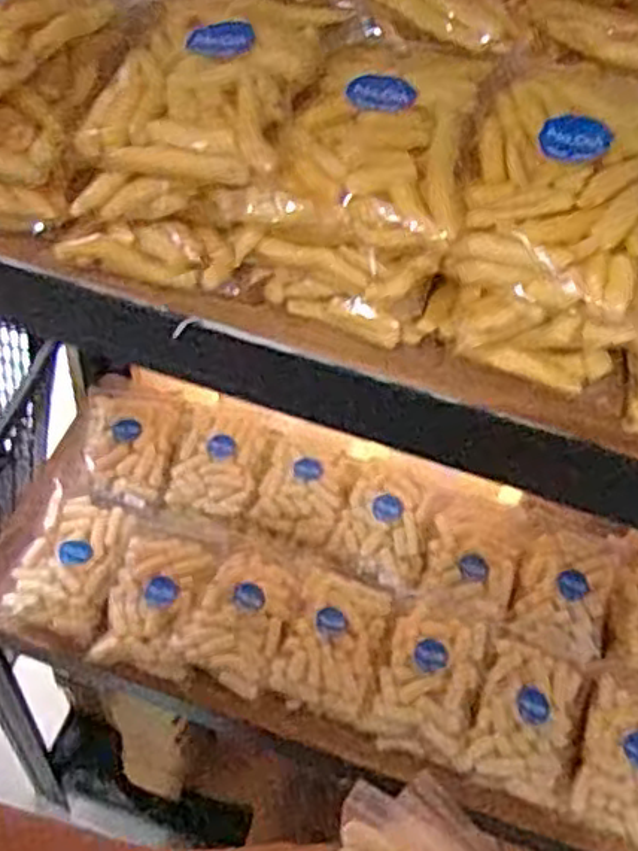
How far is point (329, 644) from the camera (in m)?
0.758
